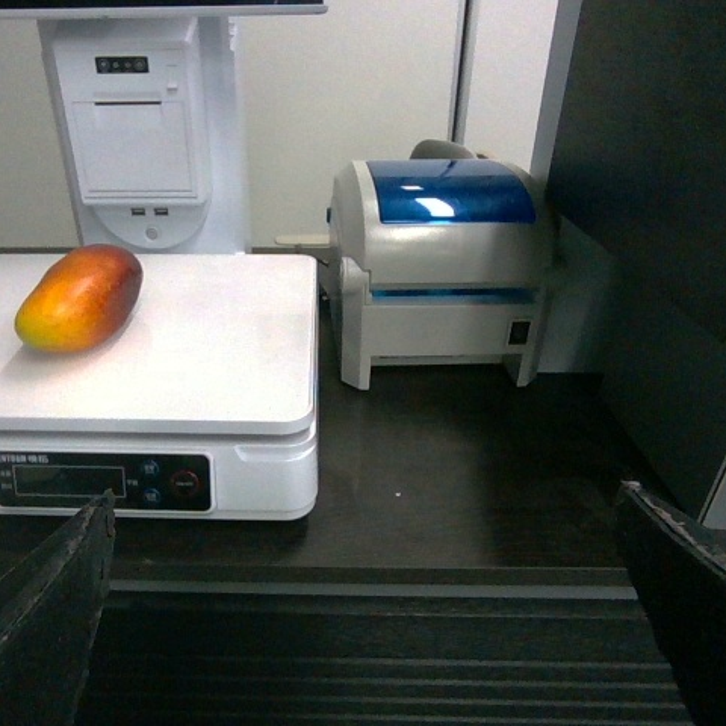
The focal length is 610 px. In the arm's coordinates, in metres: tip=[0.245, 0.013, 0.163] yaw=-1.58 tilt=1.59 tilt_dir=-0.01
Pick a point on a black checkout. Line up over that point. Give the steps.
Black checkout: pixel (440, 471)
Where the gripper would land: below the image
Error right in the image ≈ 0.090 m
Error up in the image ≈ 0.282 m
Image right, in the arm's axes = (cos(yaw), sin(yaw)) = (cos(-1.58), sin(-1.58)) = (-0.009, -1.000)
Image up, in the arm's axes = (-sin(yaw), cos(yaw)) = (1.000, -0.009)
Move = error right × image right + error up × image up = 0.090 × (-0.009, -1.000) + 0.282 × (1.000, -0.009) = (0.281, -0.093) m
Target = tip + move = (0.245, 0.013) + (0.281, -0.093) = (0.526, -0.080) m
Length of the move = √(0.281² + (-0.093)²) = 0.296 m
Lined up to begin with (within 0.02 m)? 0.296 ≥ 0.02, so no
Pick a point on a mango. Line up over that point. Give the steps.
Mango: pixel (79, 297)
Where the gripper would land: below the image
Error right in the image ≈ -0.155 m
Error up in the image ≈ 0.289 m
Image right, in the arm's axes = (cos(yaw), sin(yaw)) = (cos(-1.58), sin(-1.58)) = (-0.009, -1.000)
Image up, in the arm's axes = (-sin(yaw), cos(yaw)) = (1.000, -0.009)
Move = error right × image right + error up × image up = -0.155 × (-0.009, -1.000) + 0.289 × (1.000, -0.009) = (0.290, 0.152) m
Target = tip + move = (0.245, 0.013) + (0.290, 0.152) = (0.535, 0.165) m
Length of the move = √(0.290² + 0.152²) = 0.327 m
Lined up to begin with (within 0.02 m)? 0.327 ≥ 0.02, so no
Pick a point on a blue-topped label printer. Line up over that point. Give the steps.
Blue-topped label printer: pixel (440, 273)
Where the gripper would land: below the image
Error right in the image ≈ 0.097 m
Error up in the image ≈ 0.388 m
Image right, in the arm's axes = (cos(yaw), sin(yaw)) = (cos(-1.58), sin(-1.58)) = (-0.009, -1.000)
Image up, in the arm's axes = (-sin(yaw), cos(yaw)) = (1.000, -0.009)
Move = error right × image right + error up × image up = 0.097 × (-0.009, -1.000) + 0.388 × (1.000, -0.009) = (0.387, -0.100) m
Target = tip + move = (0.245, 0.013) + (0.387, -0.100) = (0.632, -0.087) m
Length of the move = √(0.387² + (-0.100)²) = 0.400 m
Lined up to begin with (within 0.02 m)? 0.400 ≥ 0.02, so no
